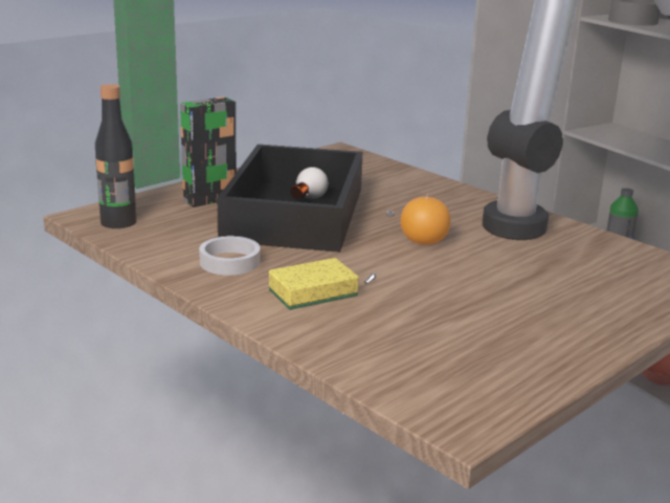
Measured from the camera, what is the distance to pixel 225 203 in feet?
4.736

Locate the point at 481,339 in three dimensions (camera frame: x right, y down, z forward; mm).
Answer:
(193, 116, 1205)

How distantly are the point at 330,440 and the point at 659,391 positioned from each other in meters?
0.832

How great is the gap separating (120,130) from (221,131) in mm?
194

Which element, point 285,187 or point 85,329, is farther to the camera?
point 85,329

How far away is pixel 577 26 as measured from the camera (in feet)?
7.138

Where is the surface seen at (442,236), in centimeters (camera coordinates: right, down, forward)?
(17.2, -2.4, 146.5)

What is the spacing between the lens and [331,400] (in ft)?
3.593

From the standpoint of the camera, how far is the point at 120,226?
150.7 centimetres

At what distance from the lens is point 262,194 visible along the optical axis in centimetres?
167.3

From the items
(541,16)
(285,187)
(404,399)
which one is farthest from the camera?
(285,187)

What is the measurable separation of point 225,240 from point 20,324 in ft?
4.037

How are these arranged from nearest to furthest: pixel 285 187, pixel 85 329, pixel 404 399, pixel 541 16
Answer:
pixel 404 399 → pixel 541 16 → pixel 285 187 → pixel 85 329

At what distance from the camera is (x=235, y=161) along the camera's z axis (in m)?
1.625

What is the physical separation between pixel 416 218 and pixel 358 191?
0.801ft

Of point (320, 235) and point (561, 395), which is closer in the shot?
point (561, 395)

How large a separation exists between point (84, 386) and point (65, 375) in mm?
72

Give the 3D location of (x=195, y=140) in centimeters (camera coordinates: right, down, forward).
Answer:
(-23.9, -18.9, 156.1)

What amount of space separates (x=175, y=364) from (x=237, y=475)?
1.563 feet

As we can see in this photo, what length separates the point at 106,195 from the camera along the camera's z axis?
4.872ft

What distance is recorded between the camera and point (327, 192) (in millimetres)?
1695

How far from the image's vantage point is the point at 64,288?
263.9 cm
